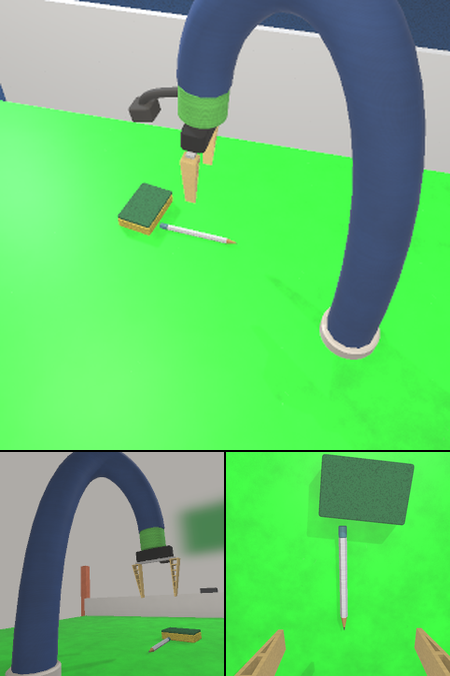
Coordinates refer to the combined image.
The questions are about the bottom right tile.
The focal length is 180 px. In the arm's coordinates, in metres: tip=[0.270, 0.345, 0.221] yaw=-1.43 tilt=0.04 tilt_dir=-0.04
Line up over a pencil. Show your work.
Pencil: pixel (343, 573)
Where the gripper would land: (348, 579)
Offset right in the picture ~ -0.007 m
Offset up in the picture ~ 0.011 m
Picture right, in the arm's axes = (cos(yaw), sin(yaw)) = (cos(-1.43), sin(-1.43)) = (0.140, -0.990)
Picture up, in the arm's axes = (-sin(yaw), cos(yaw)) = (0.990, 0.140)
Move = offset right * picture right + offset up * picture up = -0.007 * (0.140, -0.990) + 0.011 * (0.990, 0.140) = (0.010, 0.008) m
Target = tip + move = (0.270, 0.345) + (0.010, 0.008) = (0.280, 0.353) m
Length of the move = sqrt(0.010**2 + 0.008**2) = 0.013 m
Lined up before the move (within 0.02 m)? 0.013 < 0.02, so yes
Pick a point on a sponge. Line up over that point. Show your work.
Sponge: pixel (364, 489)
Where the gripper would land: (348, 579)
Offset right in the picture ~ 0.020 m
Offset up in the picture ~ 0.111 m
Picture right, in the arm's axes = (cos(yaw), sin(yaw)) = (cos(-1.43), sin(-1.43)) = (0.140, -0.990)
Picture up, in the arm's axes = (-sin(yaw), cos(yaw)) = (0.990, 0.140)
Move = offset right * picture right + offset up * picture up = 0.020 * (0.140, -0.990) + 0.111 * (0.990, 0.140) = (0.113, -0.004) m
Target = tip + move = (0.270, 0.345) + (0.113, -0.004) = (0.383, 0.341) m
Length of the move = sqrt(0.113**2 + (-0.004)**2) = 0.113 m
Lined up before the move (within 0.02 m)? 0.113 >= 0.02, so no
